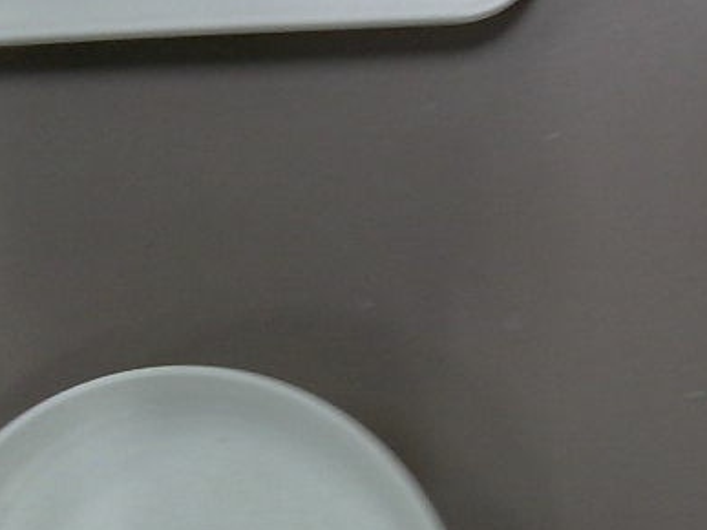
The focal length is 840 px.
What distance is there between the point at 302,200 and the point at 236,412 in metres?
0.081

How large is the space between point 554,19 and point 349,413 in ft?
0.530

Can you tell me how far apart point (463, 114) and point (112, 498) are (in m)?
0.189

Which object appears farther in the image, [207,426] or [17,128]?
[17,128]

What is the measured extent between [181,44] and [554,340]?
0.588ft

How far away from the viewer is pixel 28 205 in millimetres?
335

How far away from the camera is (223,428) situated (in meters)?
0.306

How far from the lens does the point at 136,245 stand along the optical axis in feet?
1.067

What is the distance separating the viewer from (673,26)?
0.298 meters

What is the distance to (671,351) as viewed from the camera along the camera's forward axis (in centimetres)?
28.8

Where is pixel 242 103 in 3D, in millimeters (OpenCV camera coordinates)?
(-42, -61, 323)

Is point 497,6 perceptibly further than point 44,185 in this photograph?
No

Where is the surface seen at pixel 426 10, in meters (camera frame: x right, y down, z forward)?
(0.027, -0.093, 0.310)

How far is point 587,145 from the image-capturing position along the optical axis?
0.981 ft

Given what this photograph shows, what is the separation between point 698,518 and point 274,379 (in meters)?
0.157

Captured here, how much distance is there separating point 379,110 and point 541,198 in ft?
0.223

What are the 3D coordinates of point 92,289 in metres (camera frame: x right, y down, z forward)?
(-0.099, 0.009, 0.327)

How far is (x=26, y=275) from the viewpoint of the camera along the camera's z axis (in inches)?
13.08

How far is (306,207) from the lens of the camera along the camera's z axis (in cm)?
31.5

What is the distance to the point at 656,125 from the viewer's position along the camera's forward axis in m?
0.296
